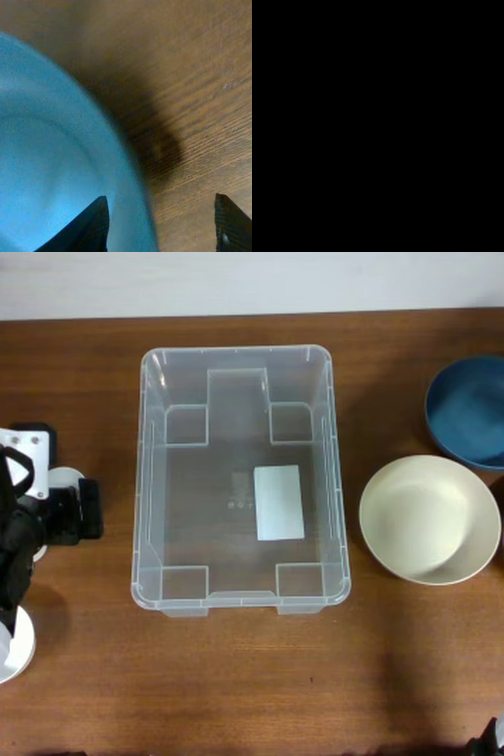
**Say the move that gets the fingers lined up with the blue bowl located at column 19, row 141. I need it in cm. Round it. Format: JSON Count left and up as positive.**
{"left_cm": 9, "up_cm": 0}

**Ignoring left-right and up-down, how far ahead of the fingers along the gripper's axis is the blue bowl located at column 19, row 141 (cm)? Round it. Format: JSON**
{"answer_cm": 6}

